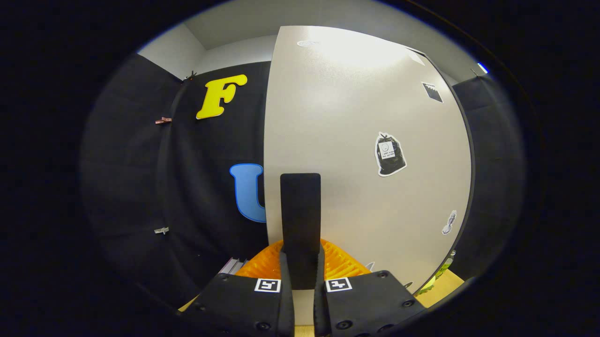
**What is the depth value of the spot at (401, 198)? Roughly is fine.**
About 16 centimetres

